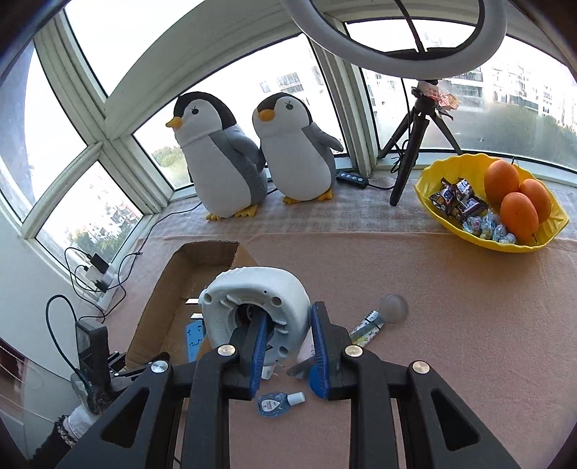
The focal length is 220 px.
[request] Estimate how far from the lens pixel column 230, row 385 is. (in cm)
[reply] roughly 6.4 centimeters
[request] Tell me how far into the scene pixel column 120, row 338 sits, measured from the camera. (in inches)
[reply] roughly 15.6 inches
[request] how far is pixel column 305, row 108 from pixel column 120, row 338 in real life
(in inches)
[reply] roughly 25.0 inches
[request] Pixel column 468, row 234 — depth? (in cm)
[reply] roughly 20.7 centimeters
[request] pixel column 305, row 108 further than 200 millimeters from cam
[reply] yes
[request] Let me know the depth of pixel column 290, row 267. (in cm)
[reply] roughly 34.8 centimeters
